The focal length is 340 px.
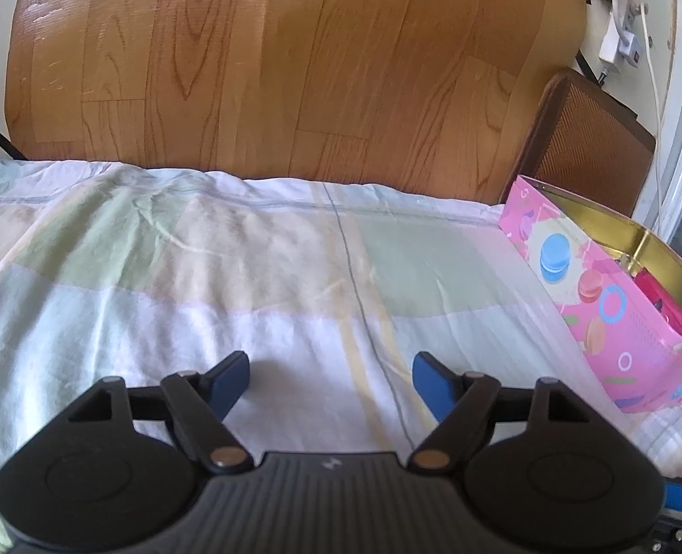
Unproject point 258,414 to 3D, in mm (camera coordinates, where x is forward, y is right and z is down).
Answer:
(137, -36, 60)

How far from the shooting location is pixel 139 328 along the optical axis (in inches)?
6.11

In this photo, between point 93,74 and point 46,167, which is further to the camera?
point 46,167

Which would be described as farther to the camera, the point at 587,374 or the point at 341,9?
the point at 341,9

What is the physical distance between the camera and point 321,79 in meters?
0.33

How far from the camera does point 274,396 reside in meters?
0.15

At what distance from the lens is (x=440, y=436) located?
0.07 m

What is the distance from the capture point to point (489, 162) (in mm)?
423

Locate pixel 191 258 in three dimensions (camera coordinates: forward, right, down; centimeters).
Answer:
(21.7, -10.1, -1.3)

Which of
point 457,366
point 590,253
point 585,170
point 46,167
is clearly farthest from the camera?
point 585,170

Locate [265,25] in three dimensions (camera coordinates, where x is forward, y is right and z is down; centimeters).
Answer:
(27.7, -7.5, -25.9)

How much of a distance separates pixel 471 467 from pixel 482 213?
0.41 metres

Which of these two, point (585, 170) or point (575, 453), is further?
point (585, 170)

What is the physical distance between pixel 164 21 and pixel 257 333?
0.34 meters

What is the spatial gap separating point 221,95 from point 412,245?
0.839 ft

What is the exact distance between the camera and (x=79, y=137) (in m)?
0.30

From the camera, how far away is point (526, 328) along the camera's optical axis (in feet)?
0.74

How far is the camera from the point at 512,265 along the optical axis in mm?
312

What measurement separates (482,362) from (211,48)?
37.6cm

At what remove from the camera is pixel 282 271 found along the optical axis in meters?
0.23

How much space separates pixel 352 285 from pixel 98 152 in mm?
353

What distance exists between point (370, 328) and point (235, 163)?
0.28 metres

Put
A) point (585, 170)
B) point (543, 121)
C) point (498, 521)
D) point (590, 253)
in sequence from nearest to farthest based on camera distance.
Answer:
1. point (498, 521)
2. point (590, 253)
3. point (543, 121)
4. point (585, 170)
